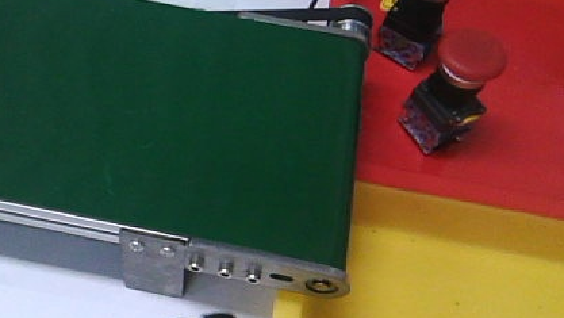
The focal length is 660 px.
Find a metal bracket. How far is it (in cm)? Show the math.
Position in the image: (153, 257)
Edge pixels: (122, 258), (183, 267)
Size in pixels = sqrt((183 - 122)**2 + (267 - 258)**2) = 62 px
True size ~ 3.2 cm
Distance from the camera = focal length * true size / size in pixels = 660 * 3.2 / 62 = 34.1 cm
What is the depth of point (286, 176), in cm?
34.0
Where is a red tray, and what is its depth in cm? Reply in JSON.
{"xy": [549, 150], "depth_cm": 44.2}
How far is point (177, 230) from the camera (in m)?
0.321
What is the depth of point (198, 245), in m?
0.318
